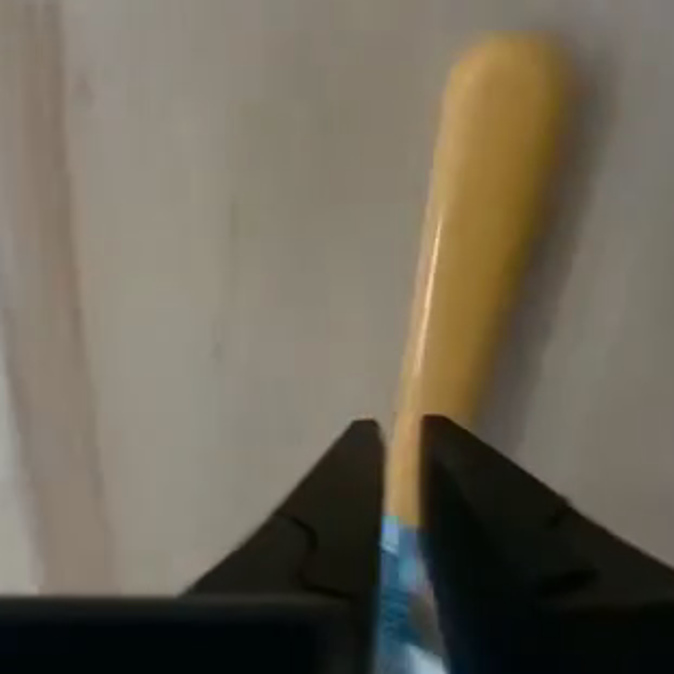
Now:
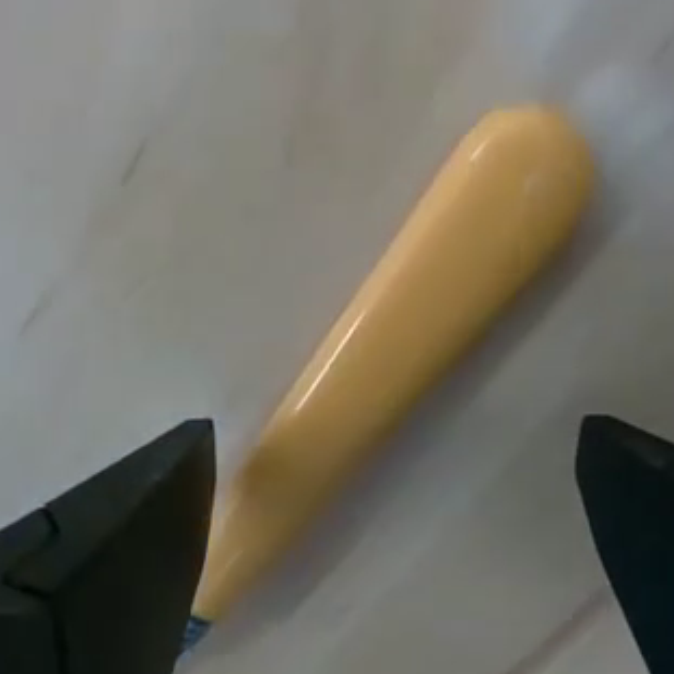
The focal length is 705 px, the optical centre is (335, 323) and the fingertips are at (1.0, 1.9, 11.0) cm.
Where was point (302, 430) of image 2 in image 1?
[432, 362]
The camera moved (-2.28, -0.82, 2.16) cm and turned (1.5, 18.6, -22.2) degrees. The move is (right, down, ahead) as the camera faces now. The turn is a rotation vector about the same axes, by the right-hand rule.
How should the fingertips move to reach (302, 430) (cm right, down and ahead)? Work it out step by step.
Match in image 1: (432, 362)
Lens distortion: small
Corrected for the turn = (432, 362) rotated by (-1.5, -18.6, 22.2) degrees = (181, 370)
Parallax in x = 181 - 302 = -121 px
Pixels from centre = 181 - 335 = -154 px
Depth = (focal length × move right - pixels from centre × move ahead) / parallax = (705 × (-2.28) - (-154) × 2.16) / (-121) = (-1607.4 - (-332.64)) / (-121) = -1274.76 / (-121) = 10.5 cm
Right of the camera = (x - centre x) × depth / focal length = (302 - 335) × 10.5 / 705 = -0.5 cm
Down from the camera = (y - centre y) × depth / focal length = (430 - 323) × 10.5 / 705 = 1.6 cm
Offset = (right, down, depth) - fingertips = (-0.5, 1.6, 10.5) - (1.0, 1.9, 11.0) = (-1.5, -0.3, -0.5) cm
Would closing now pinch that exact spot? yes
